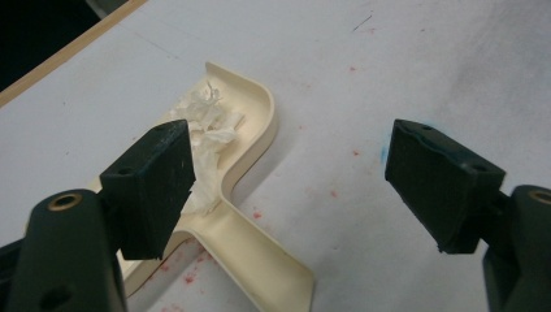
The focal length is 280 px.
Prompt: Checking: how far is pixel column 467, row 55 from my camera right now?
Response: 7.2 inches

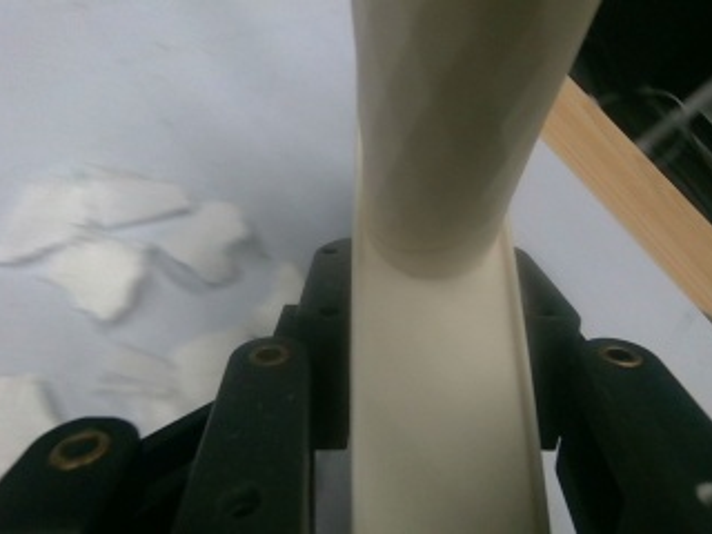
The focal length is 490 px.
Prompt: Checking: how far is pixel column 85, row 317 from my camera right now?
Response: 5.2 inches

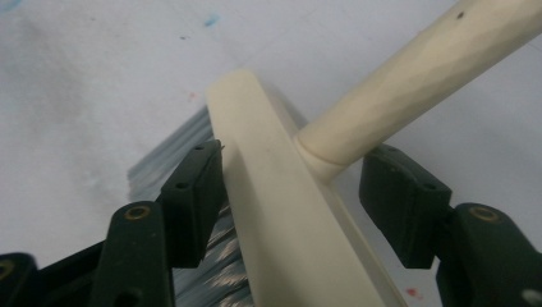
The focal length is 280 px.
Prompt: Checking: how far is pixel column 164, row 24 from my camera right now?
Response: 7.9 inches

